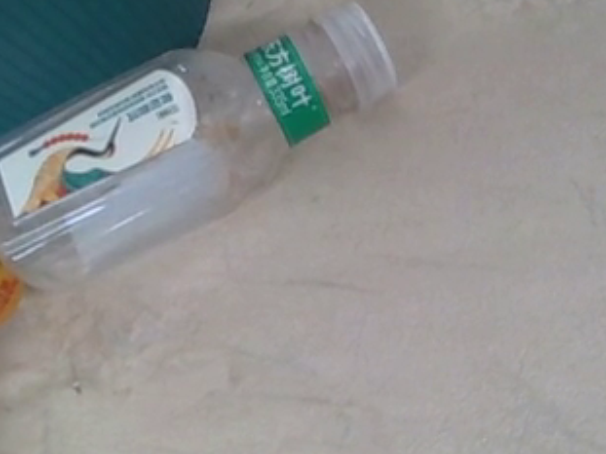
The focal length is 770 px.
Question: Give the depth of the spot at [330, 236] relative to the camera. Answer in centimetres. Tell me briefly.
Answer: About 30.8 centimeters.

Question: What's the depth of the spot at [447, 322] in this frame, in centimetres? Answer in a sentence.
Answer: I'd estimate 28.7 centimeters.

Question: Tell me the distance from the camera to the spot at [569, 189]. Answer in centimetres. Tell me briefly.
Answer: 28.8 centimeters.

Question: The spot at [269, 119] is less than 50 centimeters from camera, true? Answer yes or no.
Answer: yes

